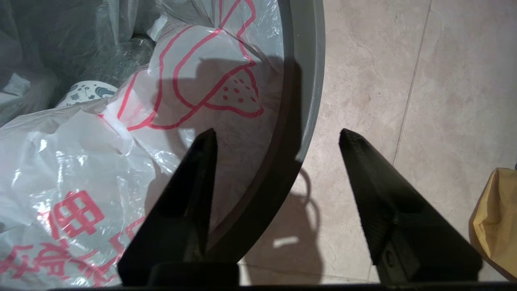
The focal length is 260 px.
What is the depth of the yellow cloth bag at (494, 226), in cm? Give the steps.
Physical size ≈ 14.7 cm
Edges: (494, 170), (494, 262)
Size in the image = 262 − 170 = 92 px
Depth = focal length × physical size ÷ size in the image = 260 × 14.7 ÷ 92 = 41.5 cm
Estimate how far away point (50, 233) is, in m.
0.104
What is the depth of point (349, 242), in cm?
42.6
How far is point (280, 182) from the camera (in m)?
0.110
